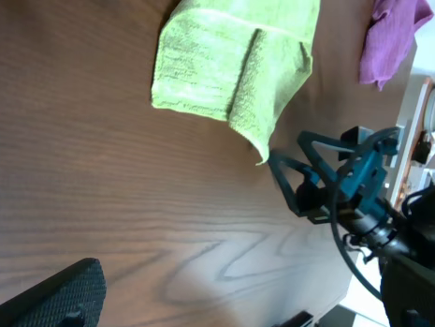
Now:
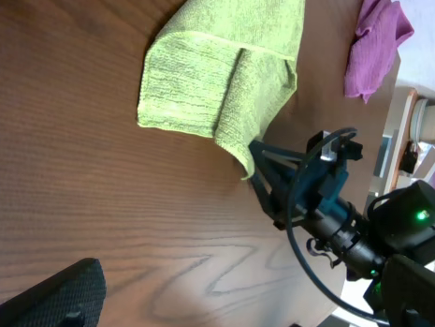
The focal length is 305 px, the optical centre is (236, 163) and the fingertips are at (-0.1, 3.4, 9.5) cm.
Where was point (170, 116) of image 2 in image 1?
[185, 97]
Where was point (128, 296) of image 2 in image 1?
[141, 278]
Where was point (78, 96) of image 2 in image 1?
[92, 75]
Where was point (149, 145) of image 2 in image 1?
[163, 127]
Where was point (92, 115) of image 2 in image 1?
[106, 94]
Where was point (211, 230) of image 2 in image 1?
[224, 215]
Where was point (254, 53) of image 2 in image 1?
[270, 35]
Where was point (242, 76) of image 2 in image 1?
[258, 58]
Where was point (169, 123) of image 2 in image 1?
[183, 104]
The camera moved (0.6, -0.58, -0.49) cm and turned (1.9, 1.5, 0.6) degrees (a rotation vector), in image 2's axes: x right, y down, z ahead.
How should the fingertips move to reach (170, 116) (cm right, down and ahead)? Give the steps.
Same point in image 1: (185, 97)
Lens distortion: small
Corrected for the turn = (185, 97) rotated by (-1.9, -1.5, -0.6) degrees = (176, 108)
Parallax in y = 108 - 116 = -8 px, too small to triangulate
Depth by eye: about 26.6 cm
Right of the camera = (x - centre x) * depth / focal length = (170 - 236) * 26.6 / 305 = -5.8 cm
Down from the camera = (y - centre y) * depth / focal length = (116 - 163) * 26.6 / 305 = -4.1 cm
From the fingertips = (right, down, depth) - fingertips = (-5.8, -4.1, 26.6) - (-0.1, 3.4, 9.5) = (-5.7, -7.5, 17.1) cm
If I closed now, would that point be between the fingertips? no
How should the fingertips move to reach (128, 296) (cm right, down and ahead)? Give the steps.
Same point in image 1: (141, 278)
Lens distortion: small
Corrected for the turn = (141, 278) rotated by (-1.9, -1.5, -0.6) degrees = (132, 292)
Parallax in x = 132 - 128 = 4 px, too small to triangulate
Depth by eye: about 27.4 cm
Right of the camera = (x - centre x) * depth / focal length = (128 - 236) * 27.4 / 305 = -9.7 cm
Down from the camera = (y - centre y) * depth / focal length = (296 - 163) * 27.4 / 305 = 11.9 cm
From the fingertips = (right, down, depth) - fingertips = (-9.7, 11.9, 27.4) - (-0.1, 3.4, 9.5) = (-9.6, 8.5, 17.9) cm
If I closed now, would that point be between the fingertips? no
